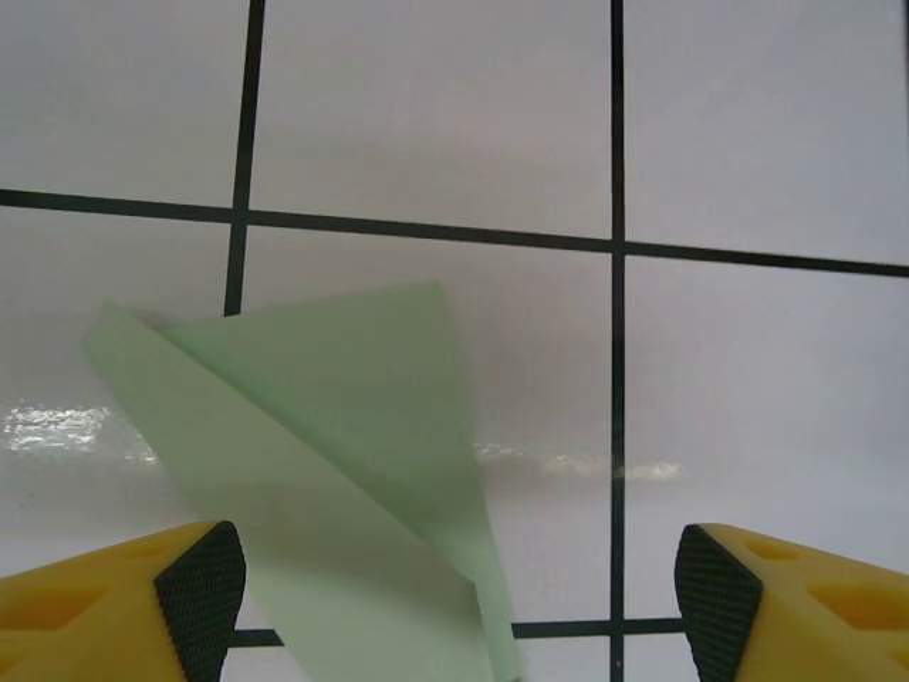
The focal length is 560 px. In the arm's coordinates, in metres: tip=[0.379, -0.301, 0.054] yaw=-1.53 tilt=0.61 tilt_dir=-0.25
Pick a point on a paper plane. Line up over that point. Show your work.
Paper plane: pixel (357, 471)
Going straight down, the gripper lands at: (422, 505)
Error right in the image ≈ -0.017 m
Error up in the image ≈ 0.009 m
Image right, in the arm's axes = (cos(yaw), sin(yaw)) = (cos(-1.53), sin(-1.53)) = (0.041, -0.999)
Image up, in the arm's axes = (-sin(yaw), cos(yaw)) = (0.999, 0.041)
Move = error right * image right + error up * image up = -0.017 * (0.041, -0.999) + 0.009 * (0.999, 0.041) = (0.008, 0.017) m
Target = tip + move = (0.379, -0.301) + (0.008, 0.017) = (0.387, -0.284) m
Distance to move = sqrt(0.008^2 + 0.017^2) = 0.019 m
Lined up before moving (within 0.02 m)? 0.019 < 0.02, so yes
